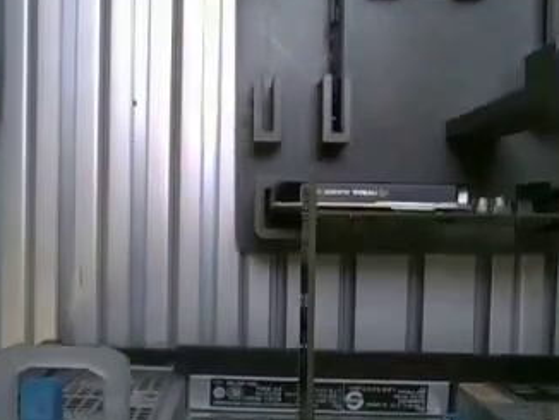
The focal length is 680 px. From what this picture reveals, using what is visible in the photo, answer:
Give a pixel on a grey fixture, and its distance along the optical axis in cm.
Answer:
(391, 98), 38.2 cm

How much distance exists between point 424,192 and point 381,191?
0.064 ft

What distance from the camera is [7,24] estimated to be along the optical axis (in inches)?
14.75

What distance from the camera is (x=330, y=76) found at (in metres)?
0.360

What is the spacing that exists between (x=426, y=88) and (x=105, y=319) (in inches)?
8.69

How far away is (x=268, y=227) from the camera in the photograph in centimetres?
34.1

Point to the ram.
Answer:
[307, 338]

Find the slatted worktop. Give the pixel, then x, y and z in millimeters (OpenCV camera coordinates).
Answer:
(117, 98), at (-91, -62, 379)

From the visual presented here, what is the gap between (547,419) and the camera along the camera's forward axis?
301 millimetres

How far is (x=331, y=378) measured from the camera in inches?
14.38

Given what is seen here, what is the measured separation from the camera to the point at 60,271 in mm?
372

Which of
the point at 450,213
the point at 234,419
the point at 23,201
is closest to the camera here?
the point at 450,213

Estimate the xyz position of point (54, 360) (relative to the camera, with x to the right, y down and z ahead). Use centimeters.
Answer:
(-8.1, 5.4, 23.6)

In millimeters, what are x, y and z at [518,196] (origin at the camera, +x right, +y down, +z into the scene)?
(133, -7, 383)

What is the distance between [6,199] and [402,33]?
239 mm

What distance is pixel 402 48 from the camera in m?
0.383

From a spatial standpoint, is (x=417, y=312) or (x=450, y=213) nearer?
(x=450, y=213)

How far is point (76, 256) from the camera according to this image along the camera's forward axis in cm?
37.3

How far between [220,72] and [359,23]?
81mm

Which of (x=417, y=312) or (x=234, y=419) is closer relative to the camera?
(x=234, y=419)
